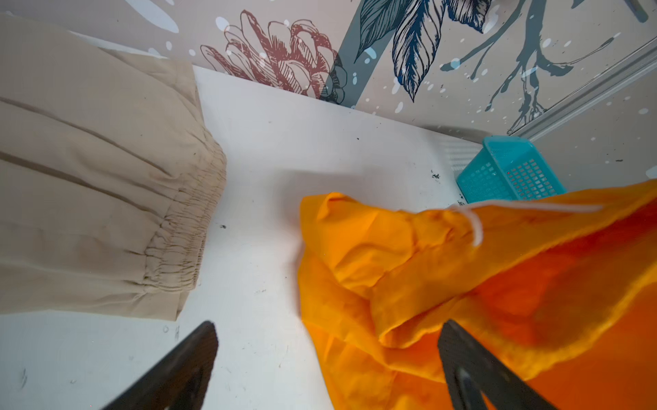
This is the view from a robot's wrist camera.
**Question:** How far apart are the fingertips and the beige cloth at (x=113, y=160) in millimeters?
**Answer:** approx 238 mm

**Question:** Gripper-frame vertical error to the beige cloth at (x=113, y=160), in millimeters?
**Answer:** up 24 mm

